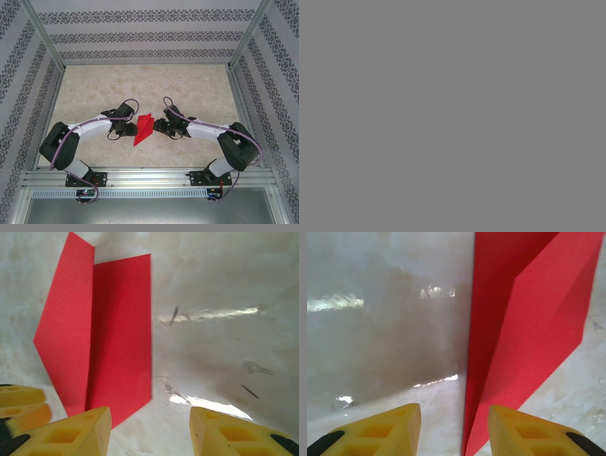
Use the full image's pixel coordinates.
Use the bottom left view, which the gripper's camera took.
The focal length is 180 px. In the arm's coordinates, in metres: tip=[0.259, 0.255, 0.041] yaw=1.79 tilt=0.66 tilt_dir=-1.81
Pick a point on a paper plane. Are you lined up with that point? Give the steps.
Paper plane: pixel (107, 339)
Where the gripper would land if lowered vertically: (179, 392)
Gap right in the picture ≈ -0.064 m
Gap up in the picture ≈ 0.031 m
Picture right, in the arm's axes = (cos(yaw), sin(yaw)) = (cos(1.79), sin(1.79)) = (-0.217, 0.976)
Picture up, in the arm's axes = (-sin(yaw), cos(yaw)) = (-0.976, -0.217)
Move = gap right × picture right + gap up × picture up = -0.064 × (-0.217, 0.976) + 0.031 × (-0.976, -0.217) = (-0.016, -0.069) m
Target = tip + move = (0.259, 0.255) + (-0.016, -0.069) = (0.243, 0.186) m
Distance to move = √((-0.016)² + (-0.069)²) = 0.071 m
Lined up (within 0.02 m)? 0.071 ≥ 0.02, so no
